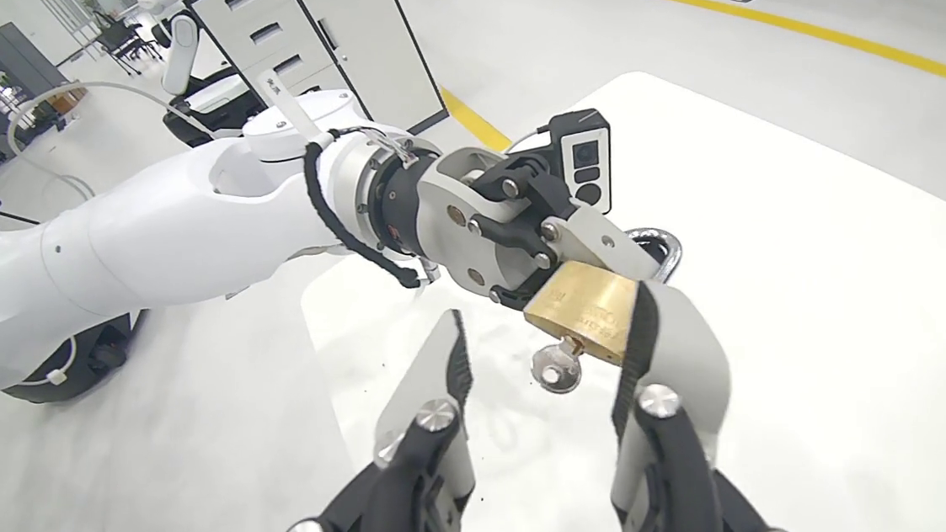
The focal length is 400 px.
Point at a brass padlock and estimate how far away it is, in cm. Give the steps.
Position in the image: (583, 307)
Edge pixels: (571, 340), (599, 267)
Size in pixels = √((599 − 571)² + (340 − 267)²) = 78 px
True size ≈ 3.2 cm
Distance = focal length × true size ÷ size in pixels = 400 × 3.2 ÷ 78 = 16.4 cm
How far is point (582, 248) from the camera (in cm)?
16.8
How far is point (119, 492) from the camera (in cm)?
135.0
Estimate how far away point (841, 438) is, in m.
0.281
